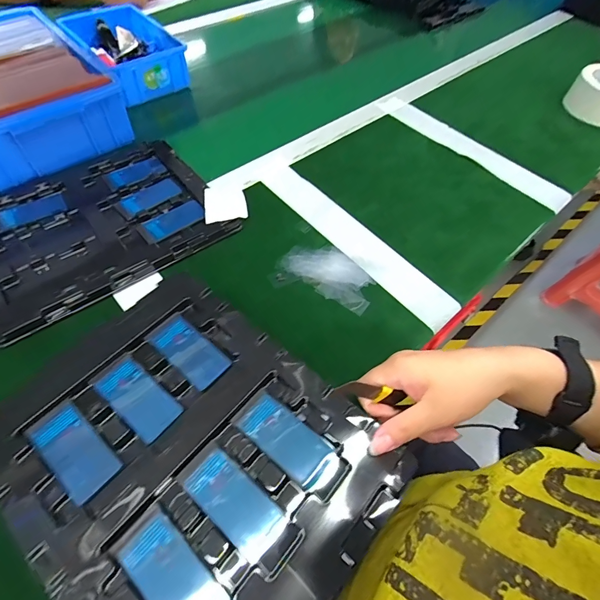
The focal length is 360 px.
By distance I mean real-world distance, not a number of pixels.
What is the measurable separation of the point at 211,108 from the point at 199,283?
872mm

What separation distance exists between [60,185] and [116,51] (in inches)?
12.68

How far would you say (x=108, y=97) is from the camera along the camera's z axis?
46.1cm

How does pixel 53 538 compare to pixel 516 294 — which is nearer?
pixel 53 538

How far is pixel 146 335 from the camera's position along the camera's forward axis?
1.074 feet

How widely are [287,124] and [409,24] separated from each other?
1.274ft

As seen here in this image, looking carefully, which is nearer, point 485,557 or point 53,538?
point 485,557

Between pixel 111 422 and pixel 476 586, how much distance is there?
0.27 metres

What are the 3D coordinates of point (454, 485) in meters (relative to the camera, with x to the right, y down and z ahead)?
(0.104, 0.125, 0.244)

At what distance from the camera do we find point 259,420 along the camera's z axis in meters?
0.29

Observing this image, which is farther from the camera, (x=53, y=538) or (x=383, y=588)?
(x=53, y=538)

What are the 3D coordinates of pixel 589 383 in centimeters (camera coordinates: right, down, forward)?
(22.5, 6.5, 28.1)

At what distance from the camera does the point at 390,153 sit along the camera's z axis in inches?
22.37

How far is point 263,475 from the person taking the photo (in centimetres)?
27.6

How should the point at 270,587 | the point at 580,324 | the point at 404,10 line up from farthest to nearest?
the point at 580,324, the point at 404,10, the point at 270,587

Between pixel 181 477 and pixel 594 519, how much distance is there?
0.827 feet

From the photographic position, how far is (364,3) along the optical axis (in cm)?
84.7

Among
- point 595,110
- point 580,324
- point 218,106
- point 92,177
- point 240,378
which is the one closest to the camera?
point 240,378

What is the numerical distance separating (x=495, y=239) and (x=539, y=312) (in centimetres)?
96.9

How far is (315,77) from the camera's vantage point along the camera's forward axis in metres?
0.97

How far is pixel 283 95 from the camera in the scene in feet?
3.32

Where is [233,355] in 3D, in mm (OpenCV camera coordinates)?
(-58, 49, 315)

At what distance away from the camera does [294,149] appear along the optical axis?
1.772ft
